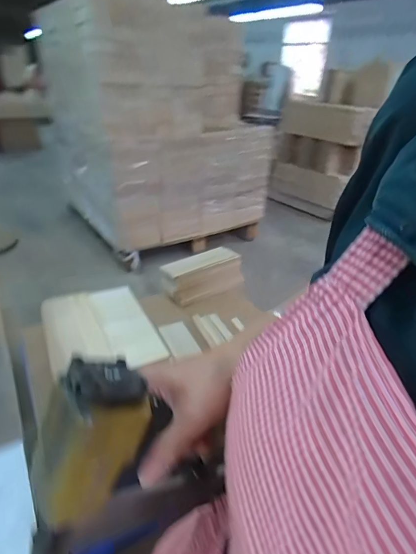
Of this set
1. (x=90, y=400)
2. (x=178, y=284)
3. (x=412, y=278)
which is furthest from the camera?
(x=178, y=284)

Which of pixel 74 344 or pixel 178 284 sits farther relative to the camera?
pixel 178 284

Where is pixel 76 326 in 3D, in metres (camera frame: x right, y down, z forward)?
(-0.314, 0.117, 0.817)

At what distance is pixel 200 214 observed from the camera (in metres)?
2.308

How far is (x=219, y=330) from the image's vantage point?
3.497 feet

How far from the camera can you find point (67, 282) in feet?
5.528

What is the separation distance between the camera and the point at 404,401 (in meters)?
0.135

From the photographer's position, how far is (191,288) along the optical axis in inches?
43.89

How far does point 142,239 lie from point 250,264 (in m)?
0.731

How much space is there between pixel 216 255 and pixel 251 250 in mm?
1211

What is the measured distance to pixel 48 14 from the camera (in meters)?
1.921

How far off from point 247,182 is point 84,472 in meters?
2.329

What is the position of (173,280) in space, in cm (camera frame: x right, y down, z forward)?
(-10.9, 1.0, 106.5)

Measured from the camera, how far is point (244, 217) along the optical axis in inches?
99.09

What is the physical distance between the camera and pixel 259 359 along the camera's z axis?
0.217 meters

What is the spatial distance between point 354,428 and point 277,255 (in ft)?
7.263

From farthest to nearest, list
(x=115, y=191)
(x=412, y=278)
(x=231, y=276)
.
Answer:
(x=115, y=191), (x=231, y=276), (x=412, y=278)

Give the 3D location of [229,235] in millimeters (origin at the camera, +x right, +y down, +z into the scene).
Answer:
(156, -305, 2501)

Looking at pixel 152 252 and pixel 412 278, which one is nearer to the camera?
pixel 412 278

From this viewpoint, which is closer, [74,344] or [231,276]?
[74,344]

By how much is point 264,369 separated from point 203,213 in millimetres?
2154

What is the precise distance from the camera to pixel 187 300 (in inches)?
44.70
